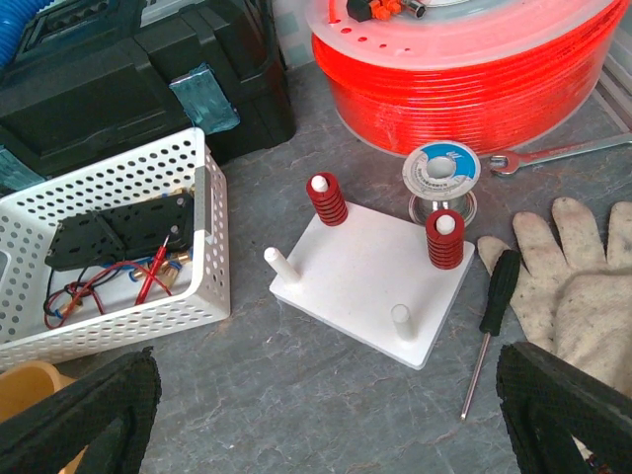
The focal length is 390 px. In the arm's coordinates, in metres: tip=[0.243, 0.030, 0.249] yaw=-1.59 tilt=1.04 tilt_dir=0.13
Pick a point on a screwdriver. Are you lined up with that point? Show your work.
Screwdriver: at (494, 306)
Spot straight below the gripper: (400, 436)
Error right in the image ≈ 0.085 m
Error up in the image ≈ 0.091 m
Image right, in the arm's axes = (cos(yaw), sin(yaw)) = (cos(-1.59), sin(-1.59)) = (-0.019, -1.000)
Image up, in the arm's axes = (-sin(yaw), cos(yaw)) = (1.000, -0.019)
Move = error right × image right + error up × image up = 0.085 × (-0.019, -1.000) + 0.091 × (1.000, -0.019) = (0.089, -0.087) m
Goal = tip + move = (0.243, 0.030) + (0.089, -0.087) = (0.332, -0.057) m
Distance to move = √(0.089² + (-0.087)²) = 0.124 m
Lined up (within 0.02 m)? 0.124 ≥ 0.02, so no
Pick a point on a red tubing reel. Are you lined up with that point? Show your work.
Red tubing reel: at (464, 59)
Spot straight below the gripper: (400, 436)
Error right in the image ≈ 0.090 m
Error up in the image ≈ 0.259 m
Image right, in the arm's axes = (cos(yaw), sin(yaw)) = (cos(-1.59), sin(-1.59)) = (-0.019, -1.000)
Image up, in the arm's axes = (-sin(yaw), cos(yaw)) = (1.000, -0.019)
Move = error right × image right + error up × image up = 0.090 × (-0.019, -1.000) + 0.259 × (1.000, -0.019) = (0.257, -0.095) m
Goal = tip + move = (0.243, 0.030) + (0.257, -0.095) = (0.500, -0.065) m
Distance to move = √(0.257² + (-0.095)²) = 0.274 m
Lined up (within 0.02 m)? 0.274 ≥ 0.02, so no
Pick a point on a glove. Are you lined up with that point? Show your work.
Glove: at (584, 267)
Spot straight below the gripper: (400, 436)
Error right in the image ≈ 0.162 m
Error up in the image ≈ 0.119 m
Image right, in the arm's axes = (cos(yaw), sin(yaw)) = (cos(-1.59), sin(-1.59)) = (-0.019, -1.000)
Image up, in the arm's axes = (-sin(yaw), cos(yaw)) = (1.000, -0.019)
Move = error right × image right + error up × image up = 0.162 × (-0.019, -1.000) + 0.119 × (1.000, -0.019) = (0.116, -0.164) m
Goal = tip + move = (0.243, 0.030) + (0.116, -0.164) = (0.359, -0.134) m
Distance to move = √(0.116² + (-0.164)²) = 0.201 m
Lined up (within 0.02 m)? 0.201 ≥ 0.02, so no
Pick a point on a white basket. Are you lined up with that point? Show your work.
White basket: at (118, 247)
Spot straight below the gripper: (400, 436)
Error right in the image ≈ -0.290 m
Error up in the image ≈ 0.191 m
Image right, in the arm's axes = (cos(yaw), sin(yaw)) = (cos(-1.59), sin(-1.59)) = (-0.019, -1.000)
Image up, in the arm's axes = (-sin(yaw), cos(yaw)) = (1.000, -0.019)
Move = error right × image right + error up × image up = -0.290 × (-0.019, -1.000) + 0.191 × (1.000, -0.019) = (0.197, 0.286) m
Goal = tip + move = (0.243, 0.030) + (0.197, 0.286) = (0.440, 0.316) m
Distance to move = √(0.197² + 0.286²) = 0.347 m
Lined up (within 0.02 m)? 0.347 ≥ 0.02, so no
